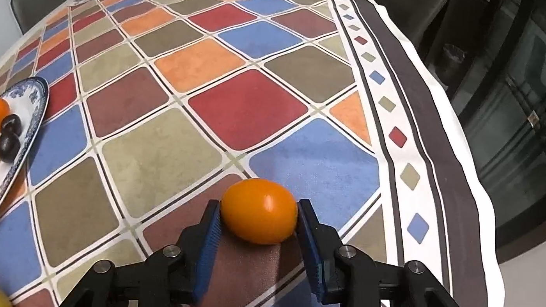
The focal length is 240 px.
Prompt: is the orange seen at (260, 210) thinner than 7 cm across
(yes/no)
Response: yes

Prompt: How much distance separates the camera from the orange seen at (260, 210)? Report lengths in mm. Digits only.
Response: 102

